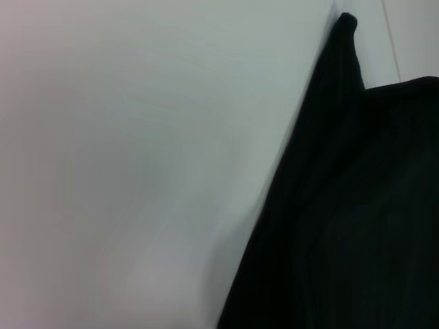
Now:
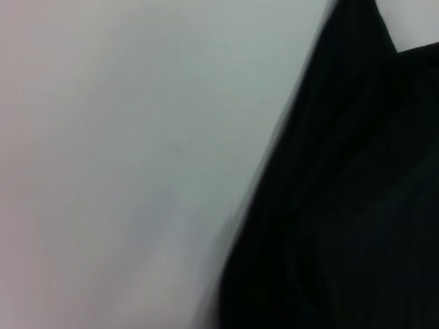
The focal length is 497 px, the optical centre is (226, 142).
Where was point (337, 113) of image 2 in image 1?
[328, 133]
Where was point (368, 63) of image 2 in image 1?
[348, 95]
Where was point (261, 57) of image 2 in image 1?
[277, 78]
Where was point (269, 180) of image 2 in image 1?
[280, 182]
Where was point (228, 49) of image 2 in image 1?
[256, 67]
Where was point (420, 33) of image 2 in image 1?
[380, 78]
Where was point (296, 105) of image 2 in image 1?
[298, 123]
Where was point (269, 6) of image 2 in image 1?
[283, 36]
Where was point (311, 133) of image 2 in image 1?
[310, 147]
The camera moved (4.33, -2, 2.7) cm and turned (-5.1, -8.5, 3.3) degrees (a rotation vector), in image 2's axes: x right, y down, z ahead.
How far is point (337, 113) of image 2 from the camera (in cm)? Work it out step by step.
Match in image 1: (328, 133)
Lens distortion: small
With the camera's turn undone = (328, 133) rotated by (5.1, 8.5, -3.3) degrees = (407, 79)
Shift in x = 407 − 337 = 70 px
Pixels from centre = 407 − 226 = 181 px
Depth = (focal length × move right − pixels from centre × move ahead) ÷ shift = (497 × 4.33 − 181 × 2.7) ÷ 70 = (2152.01 − 488.7) ÷ 70 = 1663.31 ÷ 70 = 23.8 cm
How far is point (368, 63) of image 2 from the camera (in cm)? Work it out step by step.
Match in image 1: (348, 95)
Lens distortion: small
With the camera's turn undone = (348, 95) rotated by (5.1, 8.5, -3.3) degrees = (428, 37)
Shift in x = 428 − 368 = 60 px
Pixels from centre = 428 − 226 = 202 px
Depth = (focal length × move right − pixels from centre × move ahead) ÷ shift = (497 × 4.33 − 202 × 2.7) ÷ 60 = (2152.01 − 545.4) ÷ 60 = 1606.61 ÷ 60 = 26.8 cm
